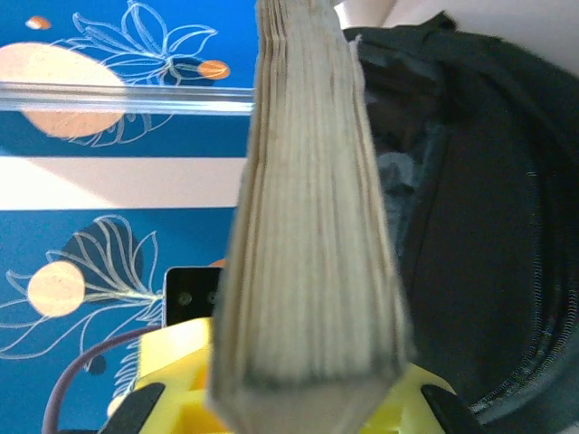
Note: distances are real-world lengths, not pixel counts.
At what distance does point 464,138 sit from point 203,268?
20.7 cm

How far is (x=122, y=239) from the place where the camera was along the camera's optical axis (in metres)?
0.686

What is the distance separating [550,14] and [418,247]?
192 mm

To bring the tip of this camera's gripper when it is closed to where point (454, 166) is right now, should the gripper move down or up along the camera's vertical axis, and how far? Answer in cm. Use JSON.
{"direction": "up", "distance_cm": 7.2}

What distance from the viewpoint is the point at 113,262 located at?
673 millimetres

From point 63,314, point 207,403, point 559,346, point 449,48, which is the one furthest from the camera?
point 63,314

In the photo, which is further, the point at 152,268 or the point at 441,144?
the point at 152,268

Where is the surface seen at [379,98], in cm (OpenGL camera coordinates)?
(8.8, 11.4, -33.9)

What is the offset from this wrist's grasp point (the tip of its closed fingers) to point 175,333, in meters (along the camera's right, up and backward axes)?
(-0.045, -0.012, -0.044)

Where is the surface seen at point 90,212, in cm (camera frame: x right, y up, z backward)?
(-38.4, 0.8, -68.6)

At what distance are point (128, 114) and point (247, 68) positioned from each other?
0.901 ft

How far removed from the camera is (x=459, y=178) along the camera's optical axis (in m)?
0.264

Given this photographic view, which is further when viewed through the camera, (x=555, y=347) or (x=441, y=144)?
(x=441, y=144)

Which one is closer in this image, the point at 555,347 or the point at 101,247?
the point at 555,347

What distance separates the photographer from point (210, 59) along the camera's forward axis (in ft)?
2.144

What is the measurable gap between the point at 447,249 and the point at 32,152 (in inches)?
30.19

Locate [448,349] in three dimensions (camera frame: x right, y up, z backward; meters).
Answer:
(0.116, -0.096, -0.255)

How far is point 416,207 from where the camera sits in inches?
12.43

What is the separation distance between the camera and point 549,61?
0.795 feet

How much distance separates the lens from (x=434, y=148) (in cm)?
29.0

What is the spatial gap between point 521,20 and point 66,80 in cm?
76.5

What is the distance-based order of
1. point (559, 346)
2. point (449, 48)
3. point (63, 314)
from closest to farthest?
point (559, 346) → point (449, 48) → point (63, 314)

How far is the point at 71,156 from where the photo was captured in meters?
0.704

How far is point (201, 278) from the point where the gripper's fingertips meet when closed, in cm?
14.9

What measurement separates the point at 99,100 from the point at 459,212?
2.344 feet

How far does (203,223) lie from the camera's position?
2.360 ft

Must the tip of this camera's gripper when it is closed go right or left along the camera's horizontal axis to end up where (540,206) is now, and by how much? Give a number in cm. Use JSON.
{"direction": "right", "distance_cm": 12.8}
